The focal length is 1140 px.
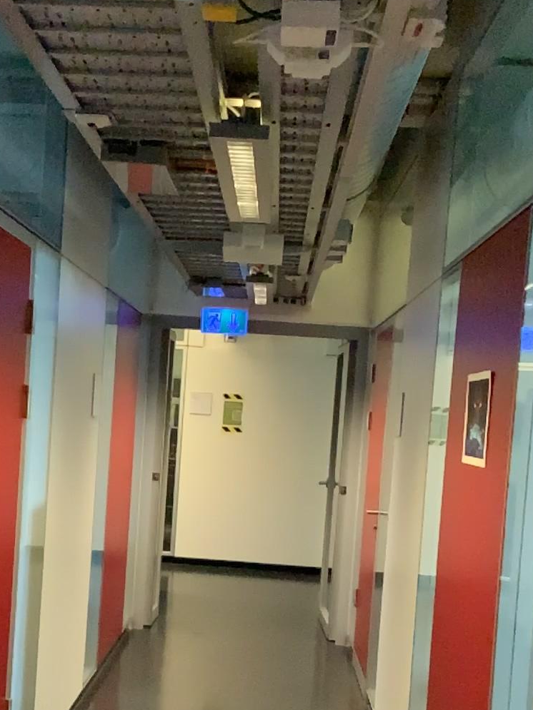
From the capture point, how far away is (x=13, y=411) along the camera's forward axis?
353 cm

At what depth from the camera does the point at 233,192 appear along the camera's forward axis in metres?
3.81

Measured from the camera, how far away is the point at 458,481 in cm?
370

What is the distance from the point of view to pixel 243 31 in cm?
226

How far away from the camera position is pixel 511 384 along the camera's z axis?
3260 mm

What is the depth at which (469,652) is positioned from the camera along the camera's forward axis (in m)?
3.36

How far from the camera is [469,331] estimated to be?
3930mm

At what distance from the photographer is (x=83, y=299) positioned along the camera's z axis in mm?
4970

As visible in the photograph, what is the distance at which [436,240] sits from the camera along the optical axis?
4.85 meters
